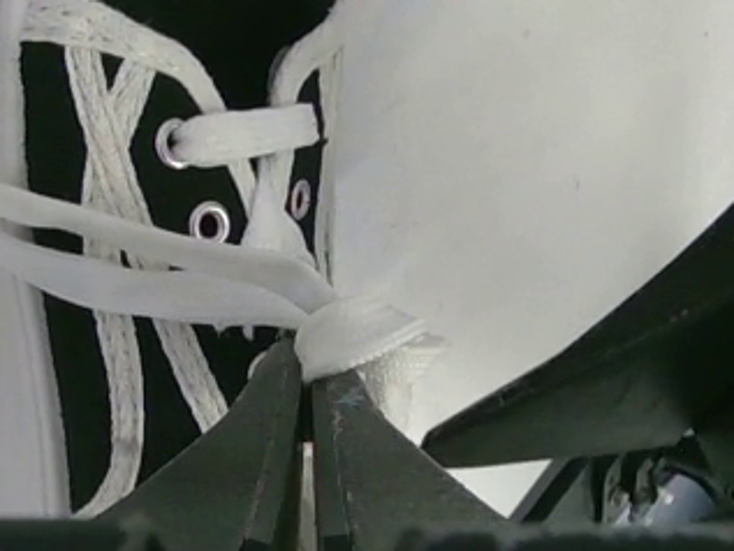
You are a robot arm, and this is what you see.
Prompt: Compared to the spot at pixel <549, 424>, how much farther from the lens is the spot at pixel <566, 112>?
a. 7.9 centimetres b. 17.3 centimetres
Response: b. 17.3 centimetres

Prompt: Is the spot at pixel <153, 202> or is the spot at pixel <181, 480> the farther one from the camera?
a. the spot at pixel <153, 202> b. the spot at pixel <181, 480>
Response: a. the spot at pixel <153, 202>

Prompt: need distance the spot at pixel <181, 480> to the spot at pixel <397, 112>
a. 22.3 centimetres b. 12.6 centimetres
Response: a. 22.3 centimetres

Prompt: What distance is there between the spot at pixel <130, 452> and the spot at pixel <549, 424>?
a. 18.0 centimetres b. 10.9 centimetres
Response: b. 10.9 centimetres

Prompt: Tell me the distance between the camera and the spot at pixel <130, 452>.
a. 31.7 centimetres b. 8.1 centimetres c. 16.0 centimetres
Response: c. 16.0 centimetres

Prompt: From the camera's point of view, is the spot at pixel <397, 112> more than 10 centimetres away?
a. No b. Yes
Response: b. Yes

